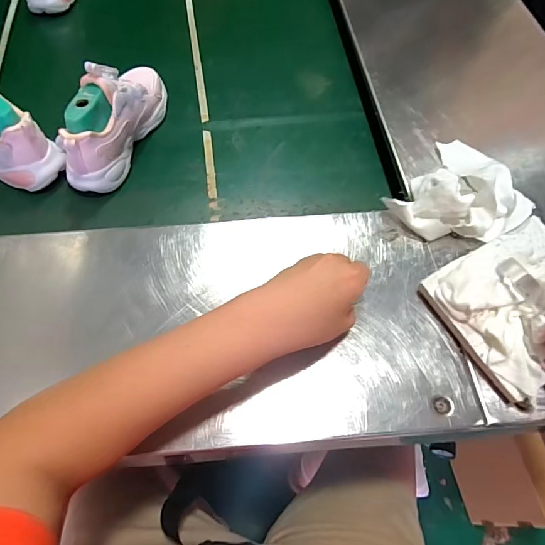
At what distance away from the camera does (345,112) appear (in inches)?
23.38

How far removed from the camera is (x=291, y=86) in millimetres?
619

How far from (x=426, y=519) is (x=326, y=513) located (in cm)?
61.6

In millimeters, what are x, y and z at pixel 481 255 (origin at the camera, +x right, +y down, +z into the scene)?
(202, -17, 414)

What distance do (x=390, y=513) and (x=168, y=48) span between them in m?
0.771

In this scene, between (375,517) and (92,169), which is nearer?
(92,169)

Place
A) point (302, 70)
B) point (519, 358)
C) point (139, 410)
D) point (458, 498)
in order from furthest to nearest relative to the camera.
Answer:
point (458, 498)
point (302, 70)
point (519, 358)
point (139, 410)

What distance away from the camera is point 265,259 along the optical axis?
0.437 meters

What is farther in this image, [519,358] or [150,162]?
[150,162]

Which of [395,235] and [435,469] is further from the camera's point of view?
[435,469]

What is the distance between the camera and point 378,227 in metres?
0.461

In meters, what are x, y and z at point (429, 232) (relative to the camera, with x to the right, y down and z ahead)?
(0.165, -0.043, 0.447)

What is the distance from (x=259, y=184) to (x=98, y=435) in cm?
35.5

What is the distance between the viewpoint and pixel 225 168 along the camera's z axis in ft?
1.765

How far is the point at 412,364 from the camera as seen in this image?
389mm

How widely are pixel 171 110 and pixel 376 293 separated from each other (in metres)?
0.401

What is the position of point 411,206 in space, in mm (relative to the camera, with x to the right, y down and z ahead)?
(147, -71, 449)

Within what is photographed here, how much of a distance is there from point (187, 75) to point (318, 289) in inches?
18.71

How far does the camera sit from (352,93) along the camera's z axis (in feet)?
2.033

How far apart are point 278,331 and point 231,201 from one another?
9.63 inches

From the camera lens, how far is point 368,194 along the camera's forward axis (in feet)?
1.707

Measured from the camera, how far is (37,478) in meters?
0.242

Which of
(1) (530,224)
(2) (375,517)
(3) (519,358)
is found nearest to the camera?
(3) (519,358)
